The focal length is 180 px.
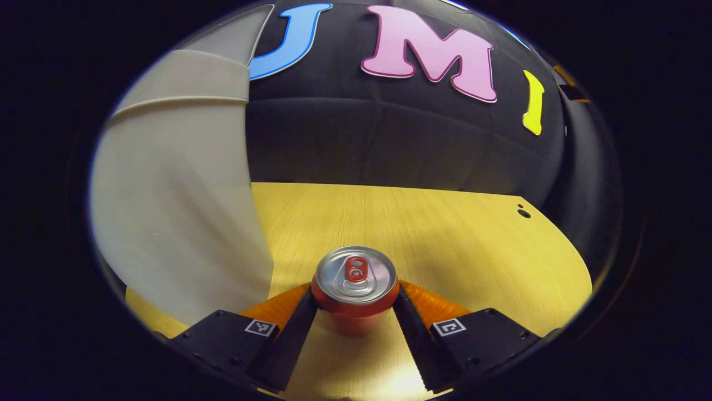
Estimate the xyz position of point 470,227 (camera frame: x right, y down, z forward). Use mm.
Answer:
(275, 60, 363)

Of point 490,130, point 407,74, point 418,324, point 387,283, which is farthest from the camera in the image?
point 490,130

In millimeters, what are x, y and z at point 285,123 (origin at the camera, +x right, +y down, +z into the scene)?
(-168, -222, 358)

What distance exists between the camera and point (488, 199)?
495mm

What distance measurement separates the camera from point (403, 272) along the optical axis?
0.853 feet

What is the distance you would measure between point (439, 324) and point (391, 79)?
0.444 meters

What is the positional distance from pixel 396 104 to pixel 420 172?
0.224 metres

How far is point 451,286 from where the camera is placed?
230 millimetres

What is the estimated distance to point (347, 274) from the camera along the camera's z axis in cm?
11.5

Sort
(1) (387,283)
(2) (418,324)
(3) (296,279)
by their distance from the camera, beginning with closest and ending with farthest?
(2) (418,324) → (1) (387,283) → (3) (296,279)

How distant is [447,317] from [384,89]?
435 mm

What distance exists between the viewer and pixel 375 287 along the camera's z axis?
0.110 meters

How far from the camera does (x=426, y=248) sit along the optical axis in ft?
1.015

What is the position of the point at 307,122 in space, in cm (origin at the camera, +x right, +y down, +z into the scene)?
(-11.5, -22.0, 36.4)

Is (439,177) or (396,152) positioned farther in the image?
(439,177)

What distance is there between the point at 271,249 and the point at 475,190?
63.3 centimetres

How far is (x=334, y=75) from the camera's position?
0.285m

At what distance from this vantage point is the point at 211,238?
4.26 inches

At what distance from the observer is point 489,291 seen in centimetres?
21.0

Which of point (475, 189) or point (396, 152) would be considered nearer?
point (396, 152)

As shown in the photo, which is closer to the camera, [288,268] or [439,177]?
[288,268]

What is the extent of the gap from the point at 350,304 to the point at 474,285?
0.833 feet

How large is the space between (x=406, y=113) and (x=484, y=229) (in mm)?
369
